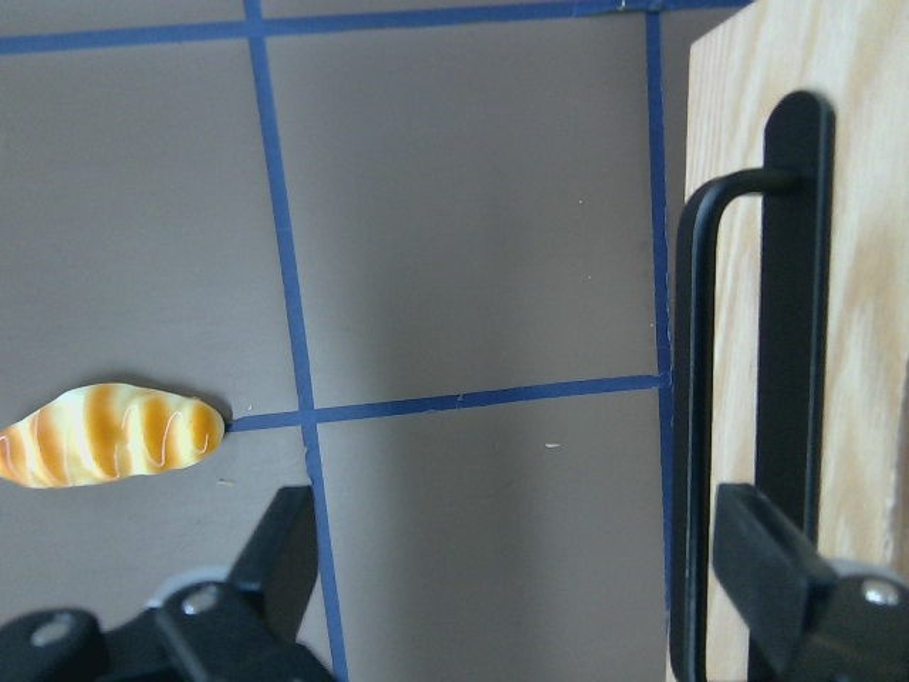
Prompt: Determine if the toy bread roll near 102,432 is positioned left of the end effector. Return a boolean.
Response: true

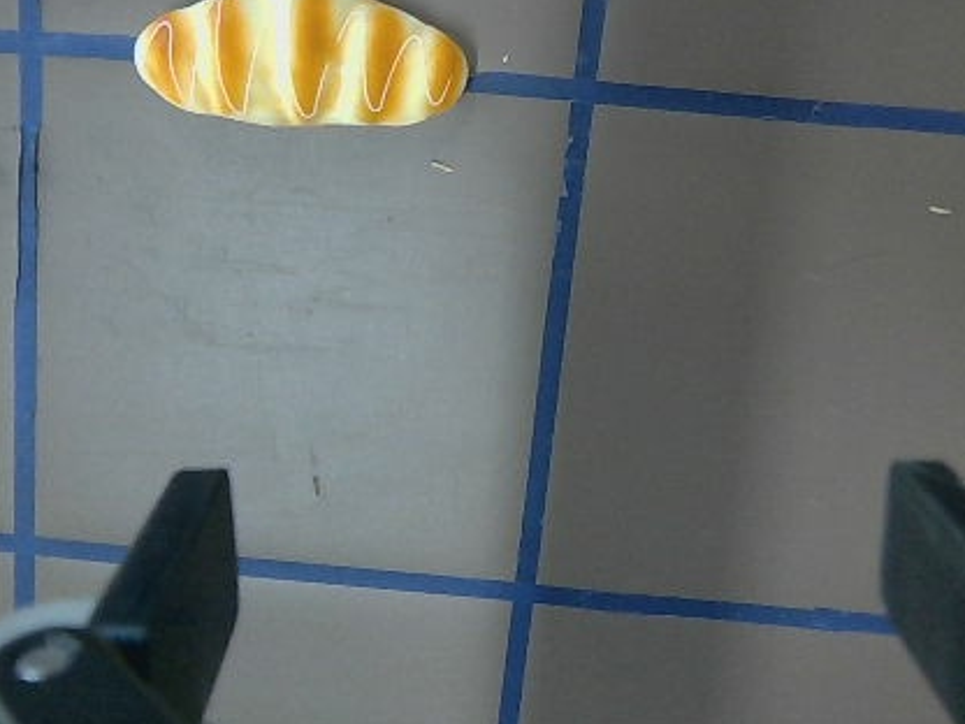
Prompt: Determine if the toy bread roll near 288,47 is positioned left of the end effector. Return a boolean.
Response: true

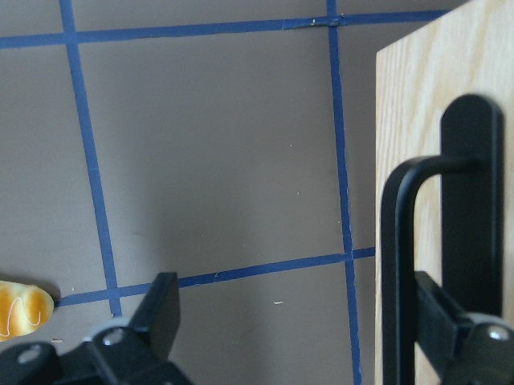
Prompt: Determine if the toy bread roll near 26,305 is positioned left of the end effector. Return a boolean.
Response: true

